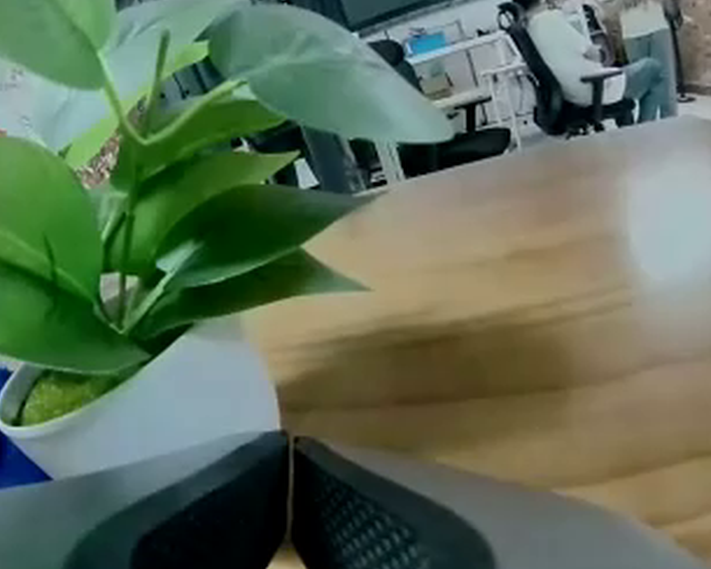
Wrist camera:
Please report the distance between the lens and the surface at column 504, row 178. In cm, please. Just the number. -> 35.3
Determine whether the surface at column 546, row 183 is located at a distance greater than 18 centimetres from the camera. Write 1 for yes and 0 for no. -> 1
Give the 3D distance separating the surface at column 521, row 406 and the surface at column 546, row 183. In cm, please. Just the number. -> 25.3
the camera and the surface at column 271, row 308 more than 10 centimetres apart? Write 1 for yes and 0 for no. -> 1
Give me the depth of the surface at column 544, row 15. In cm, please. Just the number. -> 153.3
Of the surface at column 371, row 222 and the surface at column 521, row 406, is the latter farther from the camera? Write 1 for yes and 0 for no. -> 0
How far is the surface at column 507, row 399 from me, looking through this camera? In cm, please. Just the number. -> 14.1
